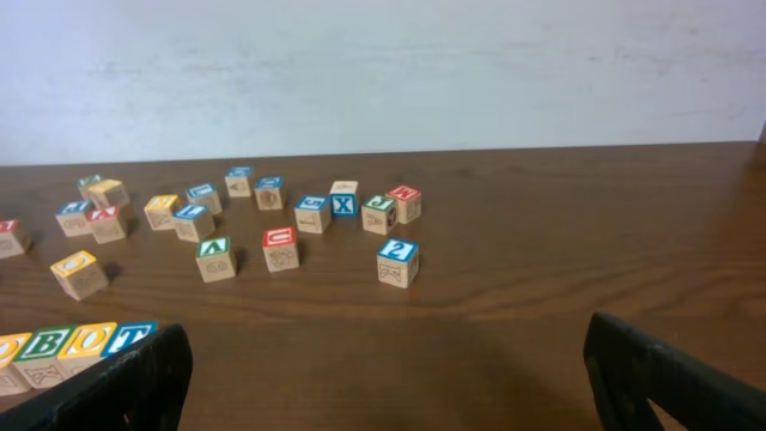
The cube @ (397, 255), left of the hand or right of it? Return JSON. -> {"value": "right"}
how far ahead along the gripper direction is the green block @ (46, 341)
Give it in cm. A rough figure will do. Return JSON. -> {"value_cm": 14}
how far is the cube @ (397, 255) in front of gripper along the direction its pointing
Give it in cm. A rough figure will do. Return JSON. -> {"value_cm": 23}
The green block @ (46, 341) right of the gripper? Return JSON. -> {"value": false}
